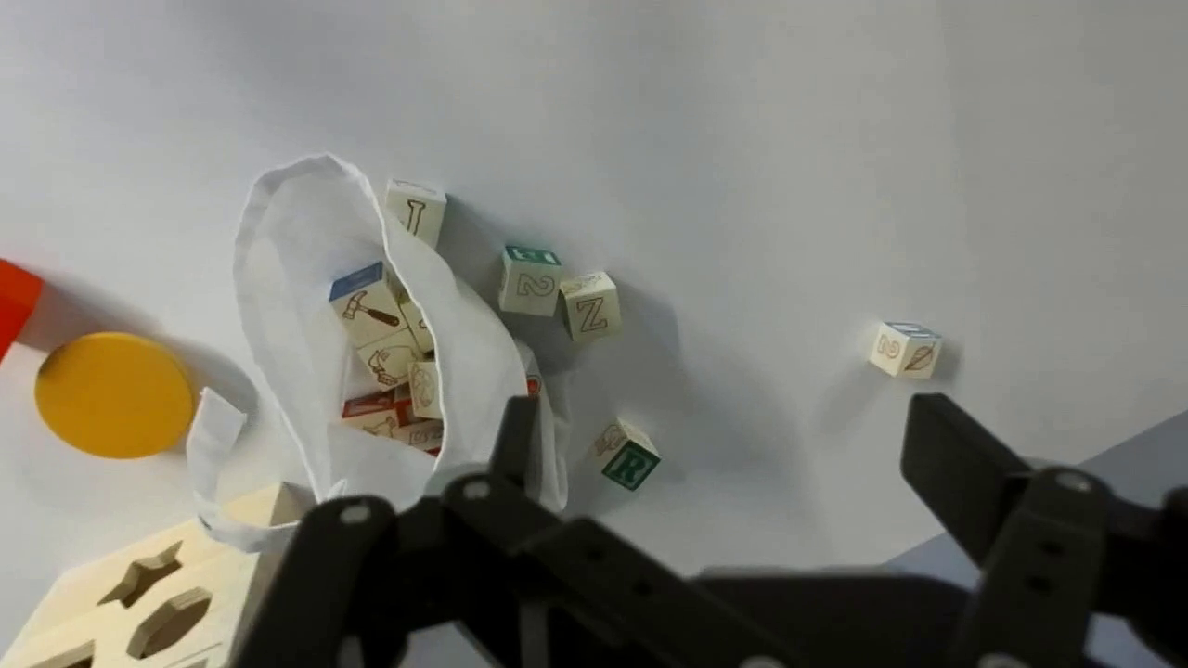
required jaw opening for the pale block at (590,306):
3 centimetres
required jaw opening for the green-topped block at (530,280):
3 centimetres
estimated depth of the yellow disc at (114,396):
36 centimetres
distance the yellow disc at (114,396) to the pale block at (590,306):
25 centimetres
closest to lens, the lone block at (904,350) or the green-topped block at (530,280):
the green-topped block
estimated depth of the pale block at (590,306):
39 centimetres
